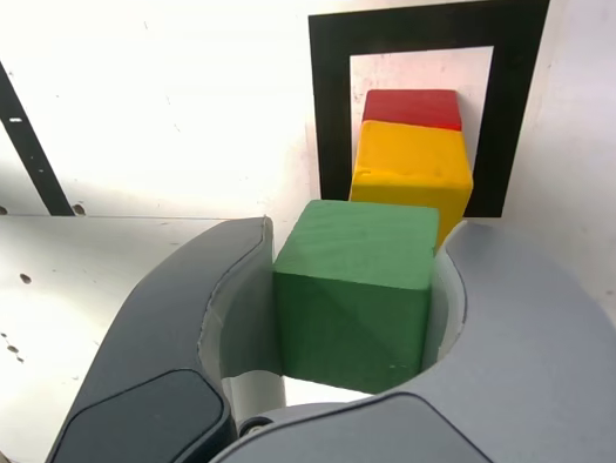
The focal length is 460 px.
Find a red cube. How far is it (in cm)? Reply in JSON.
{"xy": [412, 106], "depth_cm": 19.8}
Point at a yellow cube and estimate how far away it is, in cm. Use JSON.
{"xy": [412, 172], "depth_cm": 15.8}
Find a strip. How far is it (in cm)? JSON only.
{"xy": [1, 100], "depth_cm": 26.4}
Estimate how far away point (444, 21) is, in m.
0.194
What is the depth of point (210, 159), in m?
0.261
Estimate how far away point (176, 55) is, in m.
0.227
